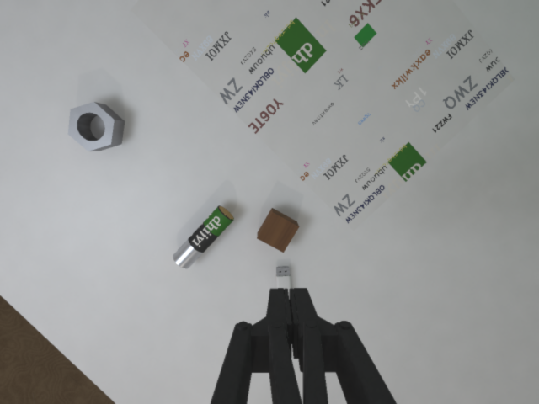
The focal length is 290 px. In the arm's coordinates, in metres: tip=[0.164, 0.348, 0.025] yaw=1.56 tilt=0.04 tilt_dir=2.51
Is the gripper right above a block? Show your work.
Block: pixel (277, 230)
Going straight down, the gripper lands at: (278, 237)
Offset right in the image: about -0.001 m
Offset up in the image: about 0.008 m
Image right, in the arm's axes = (cos(yaw), sin(yaw)) = (cos(1.56), sin(1.56)) = (0.011, 1.000)
Image up, in the arm's axes = (-sin(yaw), cos(yaw)) = (-1.000, 0.011)
Move = offset right * image right + offset up * image up = -0.001 * (0.011, 1.000) + 0.008 * (-1.000, 0.011) = (-0.008, -0.001) m
Target = tip + move = (0.164, 0.348) + (-0.008, -0.001) = (0.156, 0.347) m
Distance to move = sqrt((-0.008)^2 + (-0.001)^2) = 0.008 m
Lined up (within 0.02 m)? 0.008 < 0.02, so yes
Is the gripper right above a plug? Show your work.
Plug: pixel (283, 278)
Going straight down, the gripper lands at: (278, 237)
Offset right in the image: about 0.006 m
Offset up in the image: about -0.049 m
Image right, in the arm's axes = (cos(yaw), sin(yaw)) = (cos(1.56), sin(1.56)) = (0.011, 1.000)
Image up, in the arm's axes = (-sin(yaw), cos(yaw)) = (-1.000, 0.011)
Move = offset right * image right + offset up * image up = 0.006 * (0.011, 1.000) + (-0.049) * (-1.000, 0.011) = (0.049, 0.005) m
Target = tip + move = (0.164, 0.348) + (0.049, 0.005) = (0.213, 0.353) m
Distance to move = sqrt(0.049^2 + 0.005^2) = 0.049 m
Lined up (within 0.02 m)? 0.049 >= 0.02, so no
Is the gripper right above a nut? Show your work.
Nut: pixel (84, 130)
Going straight down, the gripper lands at: (278, 237)
Offset right in the image: about -0.179 m
Offset up in the image: about 0.104 m
Image right, in the arm's axes = (cos(yaw), sin(yaw)) = (cos(1.56), sin(1.56)) = (0.011, 1.000)
Image up, in the arm's axes = (-sin(yaw), cos(yaw)) = (-1.000, 0.011)
Move = offset right * image right + offset up * image up = -0.179 * (0.011, 1.000) + 0.104 * (-1.000, 0.011) = (-0.106, -0.178) m
Target = tip + move = (0.164, 0.348) + (-0.106, -0.178) = (0.058, 0.170) m
Distance to move = sqrt((-0.106)^2 + (-0.178)^2) = 0.207 m
Lined up (within 0.02 m)? 0.207 >= 0.02, so no
